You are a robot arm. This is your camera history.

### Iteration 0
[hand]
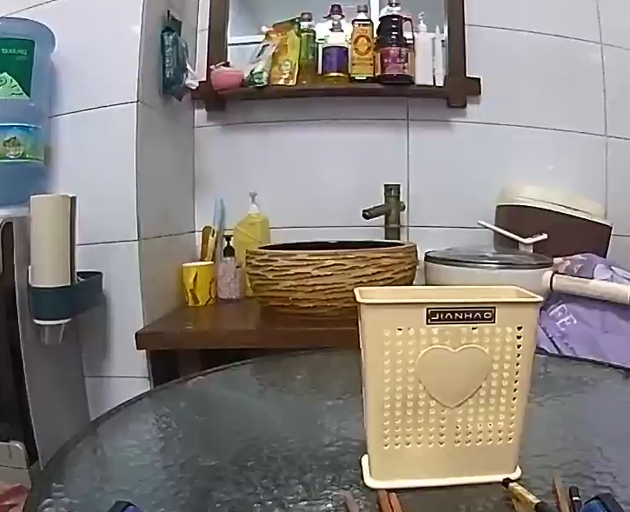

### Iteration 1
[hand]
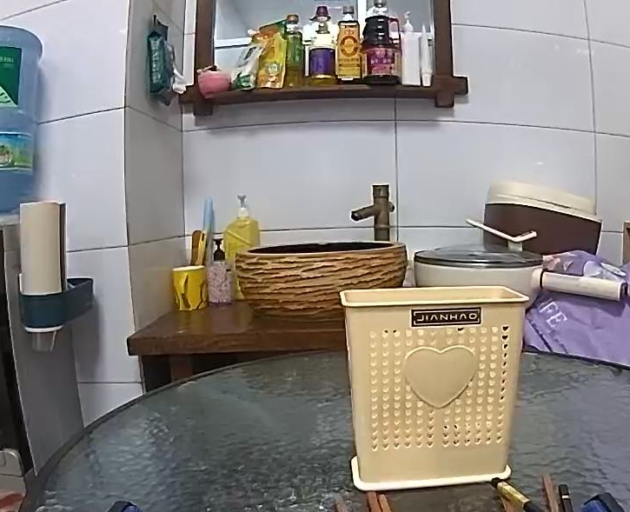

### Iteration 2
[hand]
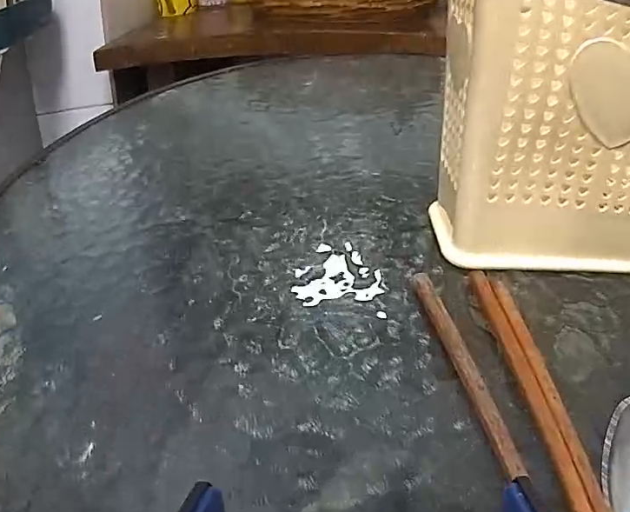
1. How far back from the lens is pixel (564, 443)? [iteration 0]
Maybe 18.0 inches.
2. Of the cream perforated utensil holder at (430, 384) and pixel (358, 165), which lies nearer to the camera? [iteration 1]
Should be the cream perforated utensil holder at (430, 384).
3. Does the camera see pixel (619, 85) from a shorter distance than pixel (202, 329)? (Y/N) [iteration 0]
N
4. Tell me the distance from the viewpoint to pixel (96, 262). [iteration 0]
It's 43.5 inches away.
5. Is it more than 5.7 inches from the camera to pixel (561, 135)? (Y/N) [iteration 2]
Y
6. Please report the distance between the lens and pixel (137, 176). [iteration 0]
Close to 43.0 inches.
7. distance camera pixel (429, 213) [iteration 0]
The depth is 57.0 inches.
